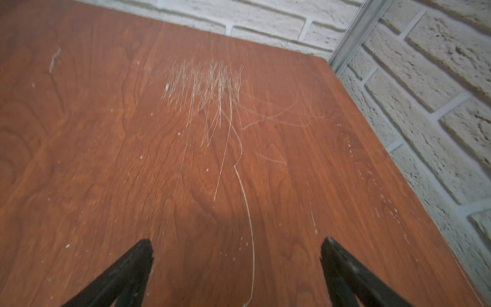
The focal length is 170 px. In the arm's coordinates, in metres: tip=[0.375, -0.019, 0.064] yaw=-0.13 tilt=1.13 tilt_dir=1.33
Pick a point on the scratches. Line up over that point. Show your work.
Scratches: pixel (207, 88)
Going straight down, the gripper lands at: (221, 262)
Error right in the picture ~ -0.034 m
Error up in the picture ~ 0.206 m
Picture right, in the arm's axes = (cos(yaw), sin(yaw)) = (cos(-0.13), sin(-0.13)) = (0.992, -0.130)
Picture up, in the arm's axes = (-sin(yaw), cos(yaw)) = (0.130, 0.992)
Move = error right * picture right + error up * picture up = -0.034 * (0.992, -0.130) + 0.206 * (0.130, 0.992) = (-0.007, 0.209) m
Target = tip + move = (0.375, -0.019) + (-0.007, 0.209) = (0.368, 0.190) m
Distance to move = sqrt((-0.007)**2 + 0.209**2) = 0.209 m
Lined up to begin with (within 0.02 m)? 0.209 >= 0.02, so no
